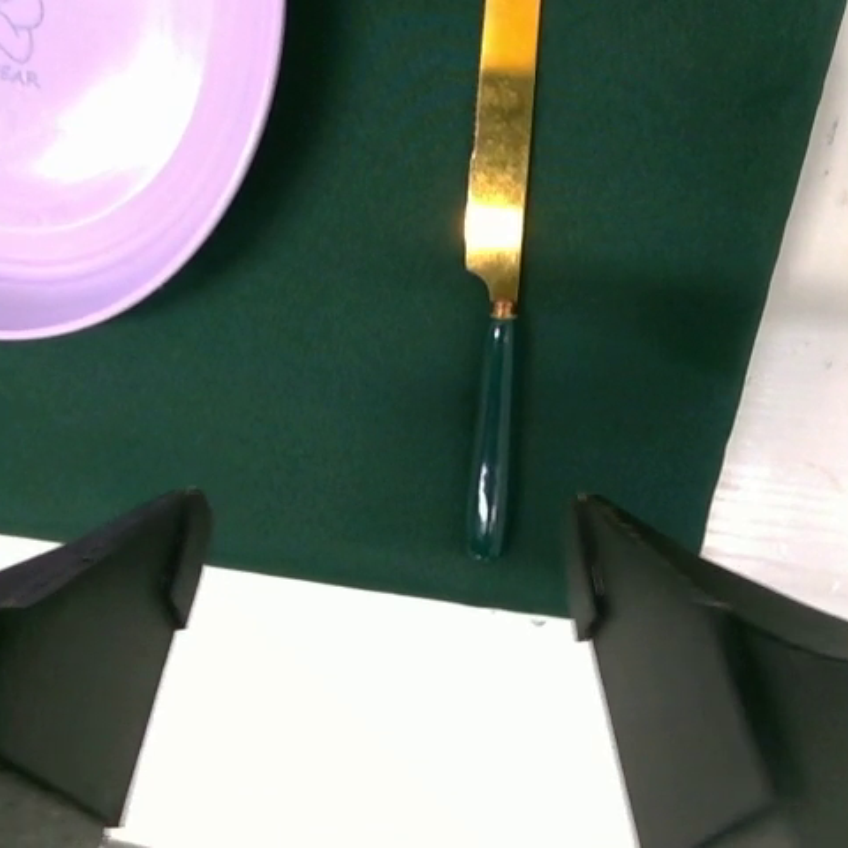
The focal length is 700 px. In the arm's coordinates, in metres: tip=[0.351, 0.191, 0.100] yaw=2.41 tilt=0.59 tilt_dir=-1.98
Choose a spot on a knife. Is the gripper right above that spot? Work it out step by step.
Knife: pixel (490, 444)
Where the gripper would land: (444, 404)
Offset right in the image ~ 0.015 m
Offset up in the image ~ -0.011 m
Image right, in the arm's axes = (cos(yaw), sin(yaw)) = (cos(2.41), sin(2.41)) = (-0.744, 0.668)
Image up, in the arm's axes = (-sin(yaw), cos(yaw)) = (-0.668, -0.744)
Move = offset right * image right + offset up * image up = 0.015 * (-0.744, 0.668) + (-0.011) * (-0.668, -0.744) = (-0.004, 0.018) m
Goal = tip + move = (0.351, 0.191) + (-0.004, 0.018) = (0.347, 0.209) m
Distance to move = sqrt((-0.004)**2 + 0.018**2) = 0.018 m
Lined up (within 0.02 m)? 0.018 < 0.02, so yes
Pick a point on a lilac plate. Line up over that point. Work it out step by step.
Lilac plate: pixel (39, 177)
Where the gripper would land: (444, 404)
Offset right in the image ~ -0.128 m
Offset up in the image ~ 0.069 m
Image right, in the arm's axes = (cos(yaw), sin(yaw)) = (cos(2.41), sin(2.41)) = (-0.744, 0.668)
Image up, in the arm's axes = (-sin(yaw), cos(yaw)) = (-0.668, -0.744)
Move = offset right * image right + offset up * image up = -0.128 * (-0.744, 0.668) + 0.069 * (-0.668, -0.744) = (0.049, -0.137) m
Goal = tip + move = (0.351, 0.191) + (0.049, -0.137) = (0.400, 0.054) m
Distance to move = sqrt(0.049**2 + (-0.137)**2) = 0.145 m
Lined up already (within 0.02 m)? 0.145 >= 0.02, so no
